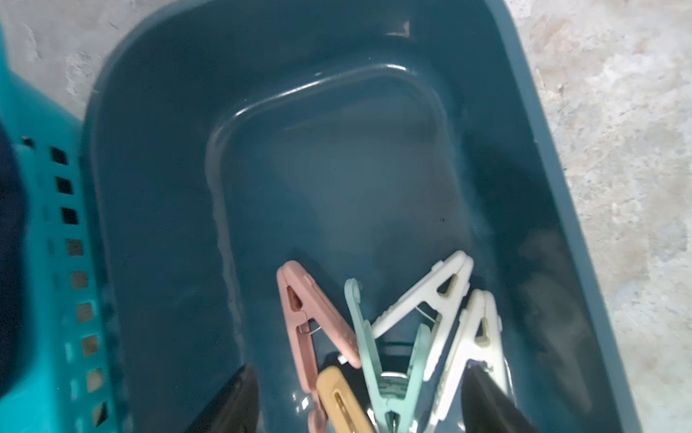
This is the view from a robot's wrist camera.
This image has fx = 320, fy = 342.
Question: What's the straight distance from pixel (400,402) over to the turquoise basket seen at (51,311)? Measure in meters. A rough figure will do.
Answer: In the real scene, pixel (400,402) and the turquoise basket seen at (51,311) are separated by 0.13 m, point to point.

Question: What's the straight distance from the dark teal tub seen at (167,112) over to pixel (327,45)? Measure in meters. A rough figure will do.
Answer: In the real scene, the dark teal tub seen at (167,112) and pixel (327,45) are separated by 0.08 m, point to point.

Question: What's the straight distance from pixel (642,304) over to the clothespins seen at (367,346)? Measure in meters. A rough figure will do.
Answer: In the real scene, pixel (642,304) and the clothespins seen at (367,346) are separated by 0.14 m, point to point.

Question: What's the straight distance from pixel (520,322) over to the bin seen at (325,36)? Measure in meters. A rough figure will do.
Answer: In the real scene, pixel (520,322) and the bin seen at (325,36) are separated by 0.16 m, point to point.

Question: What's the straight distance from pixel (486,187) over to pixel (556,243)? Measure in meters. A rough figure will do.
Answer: In the real scene, pixel (486,187) and pixel (556,243) are separated by 0.05 m, point to point.

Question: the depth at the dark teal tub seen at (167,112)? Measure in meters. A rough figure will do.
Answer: Looking through the camera, the dark teal tub seen at (167,112) is about 0.16 m away.

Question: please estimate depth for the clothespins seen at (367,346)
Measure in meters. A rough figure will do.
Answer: From the lens, the clothespins seen at (367,346) are about 0.16 m away.

